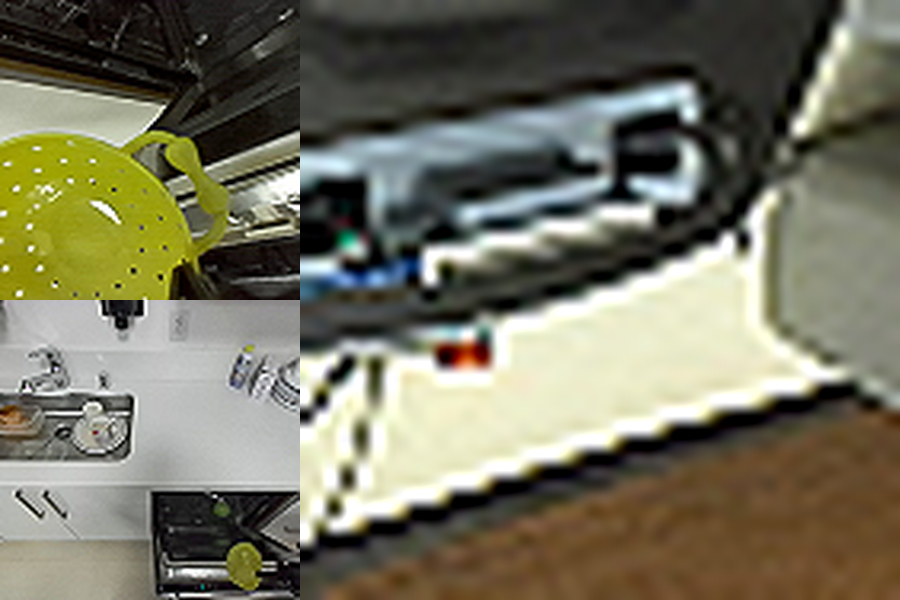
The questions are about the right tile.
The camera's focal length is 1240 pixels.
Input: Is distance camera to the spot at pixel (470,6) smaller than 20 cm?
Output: no
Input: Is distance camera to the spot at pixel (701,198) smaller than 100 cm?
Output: yes
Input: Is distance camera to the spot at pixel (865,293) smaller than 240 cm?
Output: yes
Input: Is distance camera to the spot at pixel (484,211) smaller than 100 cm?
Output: yes
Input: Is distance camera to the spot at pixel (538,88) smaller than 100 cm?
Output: yes
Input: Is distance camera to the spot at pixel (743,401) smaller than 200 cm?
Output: yes
